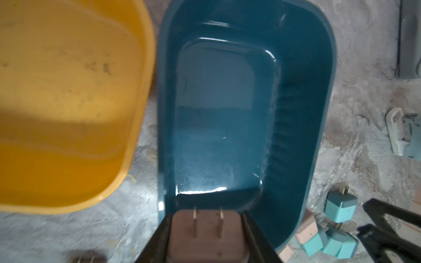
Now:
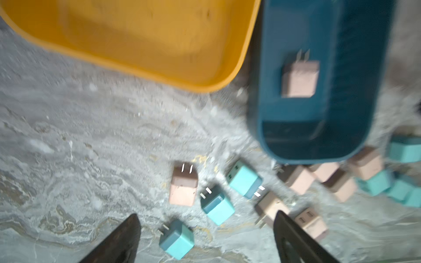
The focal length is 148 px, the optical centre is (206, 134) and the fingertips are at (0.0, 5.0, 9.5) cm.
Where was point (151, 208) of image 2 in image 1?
out of view
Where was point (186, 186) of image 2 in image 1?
out of view
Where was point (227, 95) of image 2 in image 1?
[144, 167]
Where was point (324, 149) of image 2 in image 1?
[261, 225]
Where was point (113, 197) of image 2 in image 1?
out of view
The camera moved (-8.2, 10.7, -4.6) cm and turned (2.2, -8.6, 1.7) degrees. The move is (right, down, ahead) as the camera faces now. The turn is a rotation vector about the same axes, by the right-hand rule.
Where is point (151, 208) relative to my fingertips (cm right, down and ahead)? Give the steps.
Same point in image 1: out of view, so can't triangulate
Depth by eye ≈ 25.6 cm
Right of the camera ≈ -9.7 cm
Down from the camera ≈ 12.0 cm
Offset = (right, down, depth) - fingertips = (-9.7, 12.0, 25.6) - (0.0, 5.0, 9.5) = (-9.7, 7.0, 16.1) cm
Is that point where the fingertips would close? no
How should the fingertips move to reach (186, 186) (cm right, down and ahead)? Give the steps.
Same point in image 1: out of view, so can't triangulate
Depth by eye ≈ 23.1 cm
Right of the camera ≈ -3.3 cm
Down from the camera ≈ 7.7 cm
Offset = (right, down, depth) - fingertips = (-3.3, 7.7, 23.1) - (0.0, 5.0, 9.5) = (-3.3, 2.7, 13.6) cm
Is that point where the fingertips would close? no
